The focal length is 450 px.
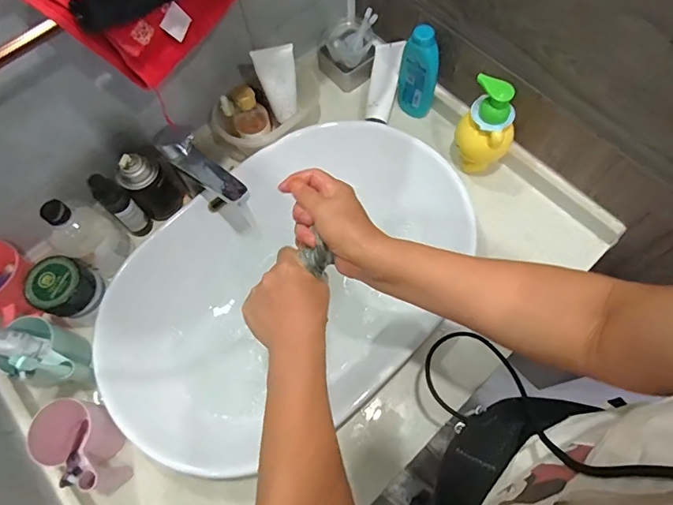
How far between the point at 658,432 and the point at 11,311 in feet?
2.406

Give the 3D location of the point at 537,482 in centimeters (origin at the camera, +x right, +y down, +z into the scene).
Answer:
(14.1, 16.2, 31.5)

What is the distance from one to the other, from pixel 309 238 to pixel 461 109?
45.4cm

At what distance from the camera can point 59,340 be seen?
1.965 ft

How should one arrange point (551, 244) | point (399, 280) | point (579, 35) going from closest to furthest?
1. point (399, 280)
2. point (579, 35)
3. point (551, 244)

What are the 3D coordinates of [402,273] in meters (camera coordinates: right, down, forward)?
(0.060, 0.019, 0.408)

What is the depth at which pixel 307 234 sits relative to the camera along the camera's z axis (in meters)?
0.450

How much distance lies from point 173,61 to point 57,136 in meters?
0.253

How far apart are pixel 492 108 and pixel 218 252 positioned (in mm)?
467

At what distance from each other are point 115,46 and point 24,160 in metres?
0.283

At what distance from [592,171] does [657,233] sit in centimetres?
12.0

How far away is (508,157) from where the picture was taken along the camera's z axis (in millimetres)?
730

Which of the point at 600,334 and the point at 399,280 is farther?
the point at 399,280

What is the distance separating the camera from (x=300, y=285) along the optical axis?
44.2cm

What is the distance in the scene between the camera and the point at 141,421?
57.6 centimetres

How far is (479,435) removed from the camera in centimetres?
47.4

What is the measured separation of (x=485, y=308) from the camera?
0.386m

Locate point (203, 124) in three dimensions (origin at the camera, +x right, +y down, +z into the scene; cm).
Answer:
(-21.7, -21.0, 73.6)

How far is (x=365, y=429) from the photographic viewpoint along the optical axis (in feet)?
1.957

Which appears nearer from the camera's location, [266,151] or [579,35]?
[579,35]

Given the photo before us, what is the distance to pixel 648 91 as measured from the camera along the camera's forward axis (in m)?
0.504

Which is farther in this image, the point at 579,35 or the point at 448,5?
the point at 448,5

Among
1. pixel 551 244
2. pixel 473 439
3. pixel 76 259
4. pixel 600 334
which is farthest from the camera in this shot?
pixel 551 244
